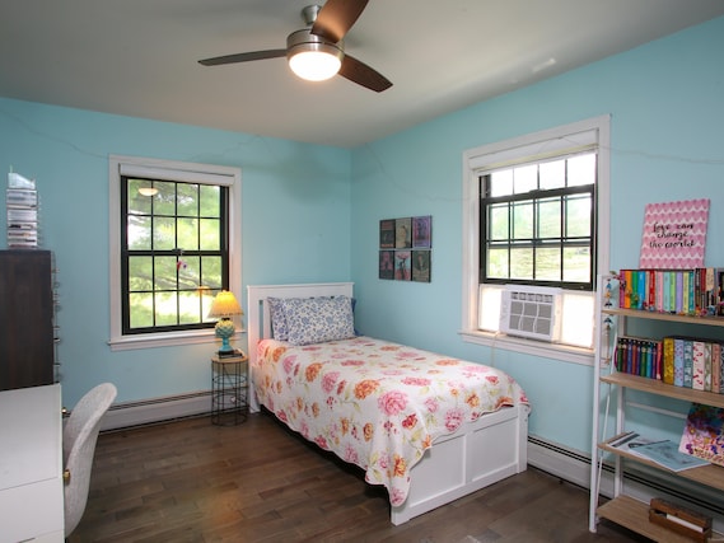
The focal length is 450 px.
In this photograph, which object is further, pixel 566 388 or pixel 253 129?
pixel 253 129

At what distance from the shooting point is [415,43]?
2388mm

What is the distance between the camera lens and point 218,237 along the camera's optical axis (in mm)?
4099

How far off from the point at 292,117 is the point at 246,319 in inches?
72.5

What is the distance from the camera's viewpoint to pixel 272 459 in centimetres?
305

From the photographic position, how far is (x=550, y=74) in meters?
2.80

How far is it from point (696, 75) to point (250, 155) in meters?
3.30

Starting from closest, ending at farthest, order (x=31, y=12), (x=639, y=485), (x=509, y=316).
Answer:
(x=31, y=12), (x=639, y=485), (x=509, y=316)

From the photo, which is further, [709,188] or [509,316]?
[509,316]

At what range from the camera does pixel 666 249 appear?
7.68 ft

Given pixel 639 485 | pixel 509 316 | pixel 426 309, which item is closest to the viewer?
pixel 639 485

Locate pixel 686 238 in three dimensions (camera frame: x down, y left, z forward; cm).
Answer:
(-16, -161, 227)

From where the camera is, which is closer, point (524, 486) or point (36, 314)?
point (36, 314)

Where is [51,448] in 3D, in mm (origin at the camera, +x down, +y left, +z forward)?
(547, 961, 1341)

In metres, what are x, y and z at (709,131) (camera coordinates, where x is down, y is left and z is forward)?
(-0.68, -1.68, 2.23)

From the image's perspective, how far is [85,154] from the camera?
3398mm

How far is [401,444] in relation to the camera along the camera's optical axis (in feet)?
7.44

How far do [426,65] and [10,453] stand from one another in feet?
8.70

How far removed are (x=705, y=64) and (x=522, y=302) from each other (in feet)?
5.25

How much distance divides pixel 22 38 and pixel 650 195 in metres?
3.42

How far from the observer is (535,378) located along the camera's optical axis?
3.00 metres

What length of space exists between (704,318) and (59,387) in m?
2.97

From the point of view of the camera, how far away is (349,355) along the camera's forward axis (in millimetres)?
3323
